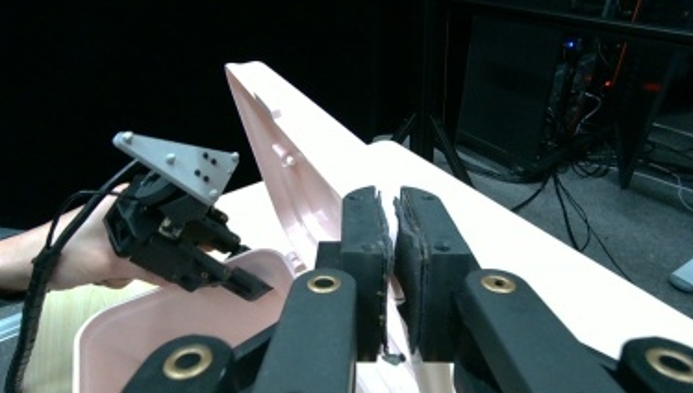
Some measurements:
(1) Report the depth value at the surface at 336,8.
Solution: 4.6 ft.
(2) Quick check: how far is the surface at 619,104 from the surface at 636,201?
Solution: 1.6 ft.
(3) What depth would a depth sensor at the camera report for the surface at 577,19?
Solution: 3.3 ft.
